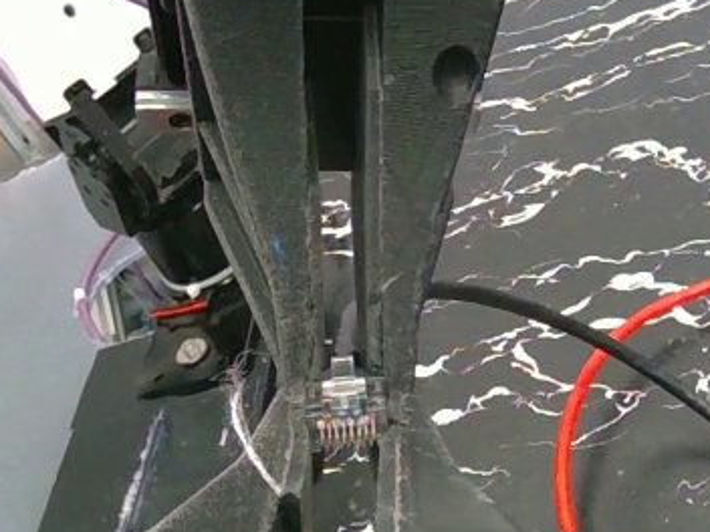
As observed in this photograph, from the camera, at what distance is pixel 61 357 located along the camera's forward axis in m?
0.561

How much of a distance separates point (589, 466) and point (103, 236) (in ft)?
1.431

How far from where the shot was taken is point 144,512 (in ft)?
1.410

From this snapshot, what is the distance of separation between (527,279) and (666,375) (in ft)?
0.340

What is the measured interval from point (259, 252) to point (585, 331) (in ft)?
0.831

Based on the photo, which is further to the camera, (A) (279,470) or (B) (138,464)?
(B) (138,464)

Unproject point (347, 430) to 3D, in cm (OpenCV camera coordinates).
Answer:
(-0.1, 2.4, 12.5)

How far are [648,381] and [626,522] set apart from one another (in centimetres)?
6.9

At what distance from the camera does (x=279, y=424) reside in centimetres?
12.3

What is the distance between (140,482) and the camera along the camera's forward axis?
0.443m

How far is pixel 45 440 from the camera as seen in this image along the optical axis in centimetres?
50.4

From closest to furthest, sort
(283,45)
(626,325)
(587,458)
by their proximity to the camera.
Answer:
1. (283,45)
2. (587,458)
3. (626,325)

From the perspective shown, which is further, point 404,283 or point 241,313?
point 241,313

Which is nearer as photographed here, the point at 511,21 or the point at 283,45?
the point at 283,45

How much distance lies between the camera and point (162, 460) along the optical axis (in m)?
0.453

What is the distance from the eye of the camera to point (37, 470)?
48.6 centimetres

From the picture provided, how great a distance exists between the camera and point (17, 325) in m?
0.615

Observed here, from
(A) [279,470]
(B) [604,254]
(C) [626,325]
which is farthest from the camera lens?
(B) [604,254]

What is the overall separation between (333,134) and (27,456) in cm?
40.3

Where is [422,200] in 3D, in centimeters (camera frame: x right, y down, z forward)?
(1.2, -1.1, 15.4)

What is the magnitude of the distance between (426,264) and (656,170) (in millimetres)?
347

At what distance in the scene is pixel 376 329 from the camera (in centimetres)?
16.0

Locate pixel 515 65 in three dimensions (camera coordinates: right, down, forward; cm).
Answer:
(11.2, -13.9, 61.0)
